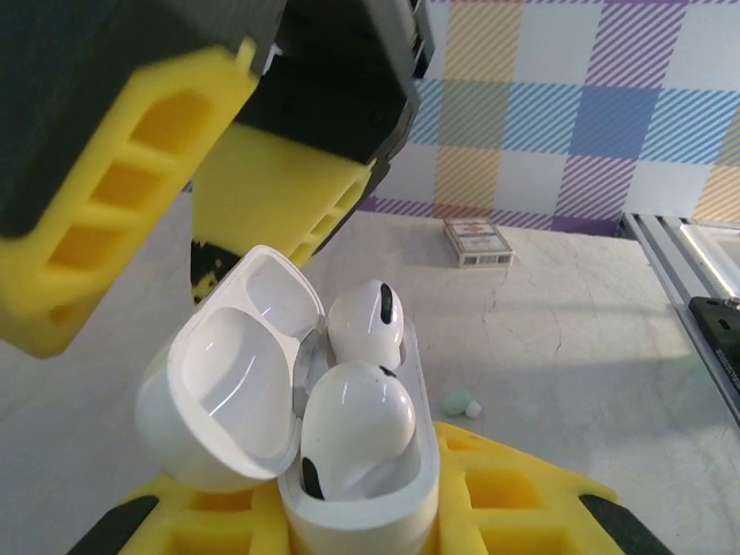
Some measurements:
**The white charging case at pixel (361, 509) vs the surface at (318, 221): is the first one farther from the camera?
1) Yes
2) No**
2)

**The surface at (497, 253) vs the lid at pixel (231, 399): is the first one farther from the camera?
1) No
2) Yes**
2)

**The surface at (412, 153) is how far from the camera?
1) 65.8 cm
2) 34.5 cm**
1)

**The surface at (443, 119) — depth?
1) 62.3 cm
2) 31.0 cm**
1)

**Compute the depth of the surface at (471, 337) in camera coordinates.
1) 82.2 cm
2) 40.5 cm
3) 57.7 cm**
2)

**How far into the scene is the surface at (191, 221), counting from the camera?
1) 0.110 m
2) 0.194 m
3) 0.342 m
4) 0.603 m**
4)

